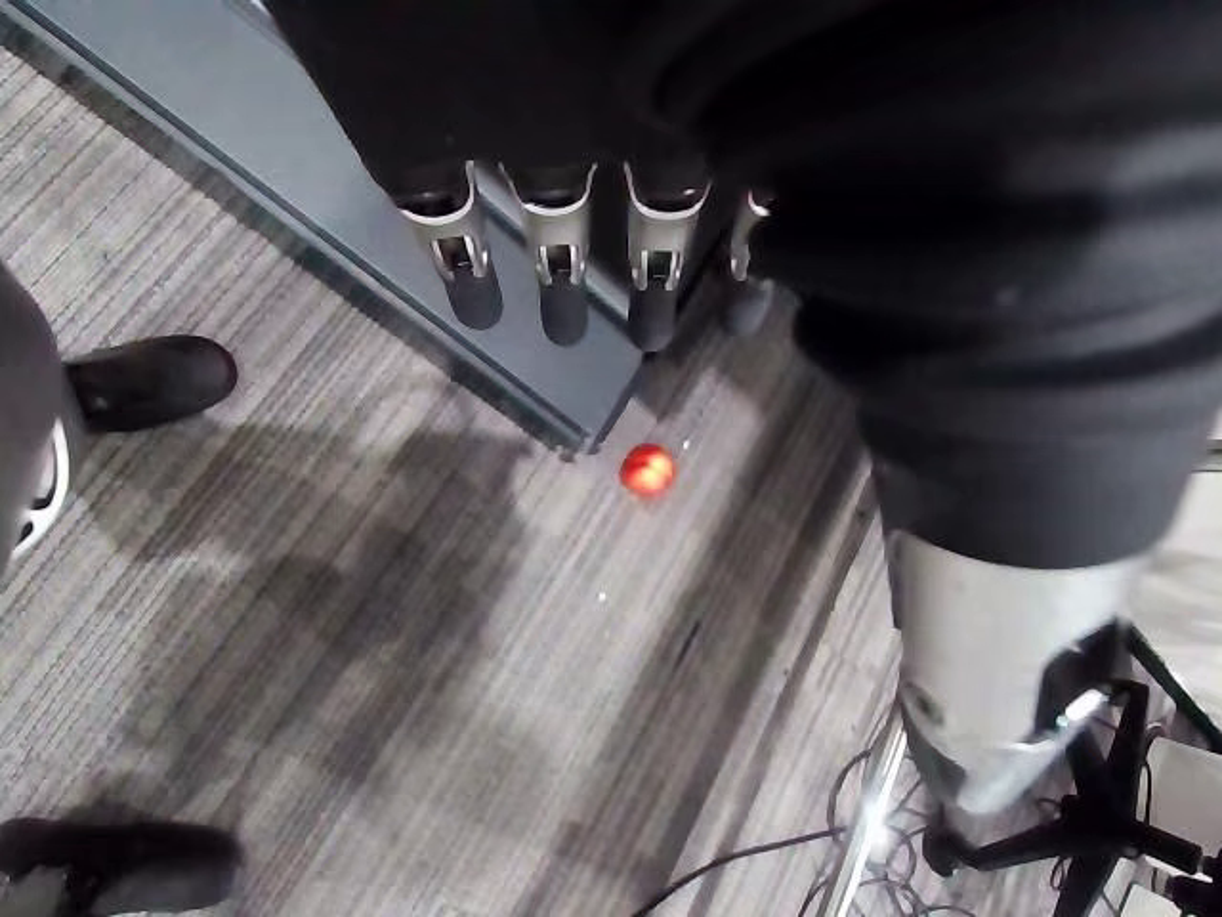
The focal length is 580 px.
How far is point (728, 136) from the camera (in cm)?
6.2
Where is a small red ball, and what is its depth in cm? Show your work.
Pixel: (648, 472)
Opposite edges: (619, 470), (676, 470)
Apparent span = 676 - 619 = 57 px
True span ≈ 6.5 cm
Distance = focal length * true span / apparent span = 580 * 6.5 / 57 = 66.1 cm
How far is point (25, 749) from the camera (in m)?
0.461
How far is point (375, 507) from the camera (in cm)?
57.4
